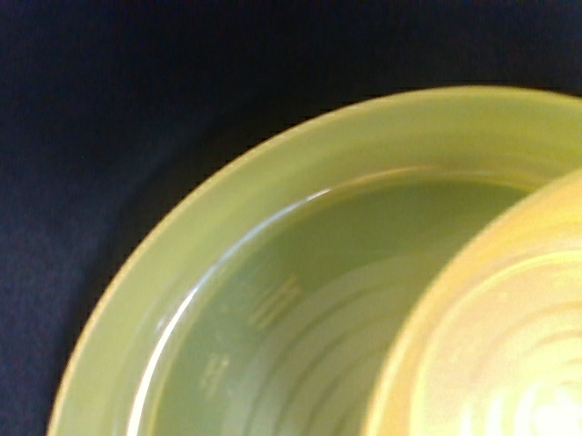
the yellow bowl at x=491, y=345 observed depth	13.6 cm
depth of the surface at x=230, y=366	13.8 cm
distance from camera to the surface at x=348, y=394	13.7 cm
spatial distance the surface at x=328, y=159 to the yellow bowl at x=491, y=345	6.1 cm
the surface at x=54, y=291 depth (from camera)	14.1 cm
